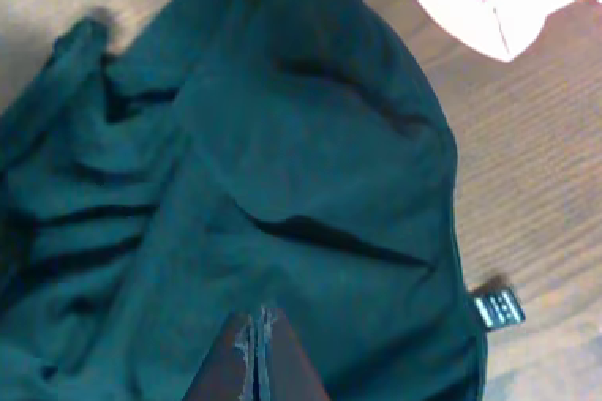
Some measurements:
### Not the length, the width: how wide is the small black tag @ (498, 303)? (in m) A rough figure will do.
~0.02 meters

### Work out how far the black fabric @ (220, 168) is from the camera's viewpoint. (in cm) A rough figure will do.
~31 centimeters

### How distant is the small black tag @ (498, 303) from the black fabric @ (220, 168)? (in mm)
~179 millimeters

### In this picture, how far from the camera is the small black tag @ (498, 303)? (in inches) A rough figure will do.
~12 inches

